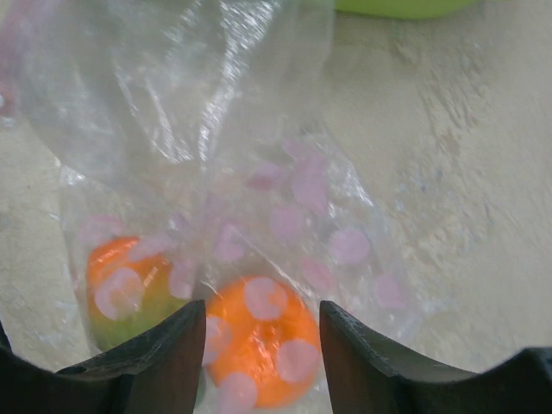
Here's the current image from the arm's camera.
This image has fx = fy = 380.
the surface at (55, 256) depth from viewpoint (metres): 0.267
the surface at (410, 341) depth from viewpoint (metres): 0.293
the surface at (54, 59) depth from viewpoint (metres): 0.269
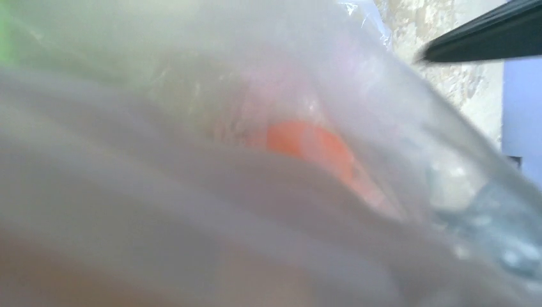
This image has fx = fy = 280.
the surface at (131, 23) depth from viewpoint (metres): 0.134
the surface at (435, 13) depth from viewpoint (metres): 0.282
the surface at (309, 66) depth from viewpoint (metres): 0.197
